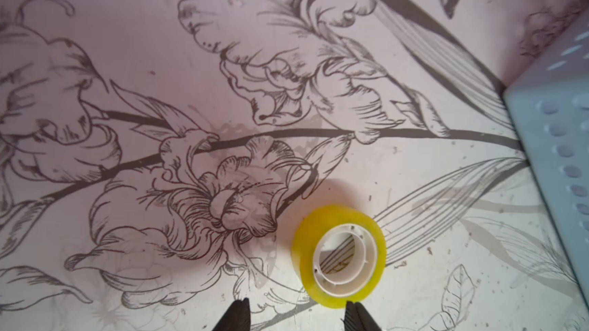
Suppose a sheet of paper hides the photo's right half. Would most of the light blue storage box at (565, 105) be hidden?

Yes

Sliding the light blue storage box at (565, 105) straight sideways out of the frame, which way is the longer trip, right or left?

Left

